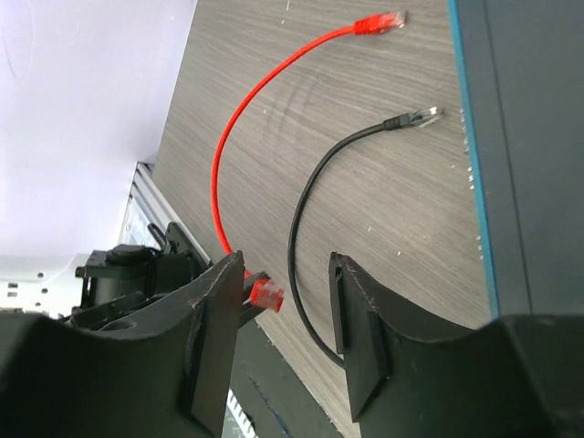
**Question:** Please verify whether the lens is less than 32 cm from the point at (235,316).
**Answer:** Yes

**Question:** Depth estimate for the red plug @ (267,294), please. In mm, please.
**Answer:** 174 mm

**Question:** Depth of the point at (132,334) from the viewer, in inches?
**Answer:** 2.5 in

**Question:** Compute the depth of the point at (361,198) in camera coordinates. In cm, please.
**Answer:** 31.6 cm

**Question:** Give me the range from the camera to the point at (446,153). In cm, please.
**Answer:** 26.2 cm

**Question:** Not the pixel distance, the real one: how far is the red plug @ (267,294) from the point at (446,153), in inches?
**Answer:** 6.9 in

